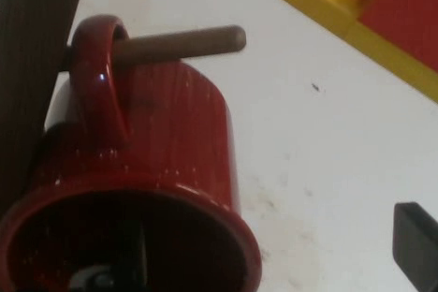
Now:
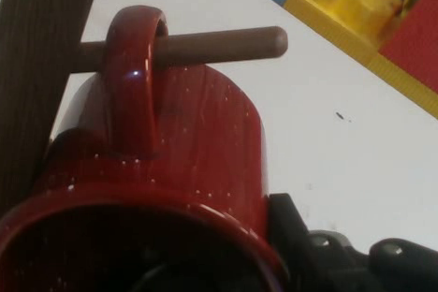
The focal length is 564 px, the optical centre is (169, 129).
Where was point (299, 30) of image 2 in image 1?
[276, 6]
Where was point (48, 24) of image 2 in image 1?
[37, 33]
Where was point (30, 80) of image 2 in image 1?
[24, 80]
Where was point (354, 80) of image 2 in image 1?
[329, 52]
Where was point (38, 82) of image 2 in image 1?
[31, 83]
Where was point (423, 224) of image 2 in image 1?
[394, 186]
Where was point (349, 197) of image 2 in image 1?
[325, 164]
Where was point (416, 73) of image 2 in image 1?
[393, 39]
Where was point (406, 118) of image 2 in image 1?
[379, 86]
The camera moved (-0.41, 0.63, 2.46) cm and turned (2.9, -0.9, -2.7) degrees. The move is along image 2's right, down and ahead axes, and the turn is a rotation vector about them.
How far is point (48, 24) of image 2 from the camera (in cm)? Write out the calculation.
In image 1: (37, 33)
Lens distortion: small
With the camera's turn undone = (37, 33) rotated by (-2.9, 0.9, 2.7) degrees = (51, 57)
Shift in y = 57 - 24 = 33 px
Pixels from centre = 57 - 129 = -72 px
Depth = (focal length × move down - pixels from centre × move ahead) / shift = (564 × 0.63 - (-72) × 2.46) / 33 = (355.32 - (-177.12)) / 33 = 532.44 / 33 = 16.1 cm
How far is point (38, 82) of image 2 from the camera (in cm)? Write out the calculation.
In image 1: (31, 83)
Lens distortion: small
With the camera's turn undone = (31, 83) rotated by (-2.9, 0.9, 2.7) degrees = (42, 106)
Shift in y = 106 - 82 = 24 px
Pixels from centre = 106 - 129 = -23 px
Depth = (focal length × move down - pixels from centre × move ahead) / shift = (564 × 0.63 - (-23) × 2.46) / 24 = (355.32 - (-56.58)) / 24 = 411.9 / 24 = 17.2 cm
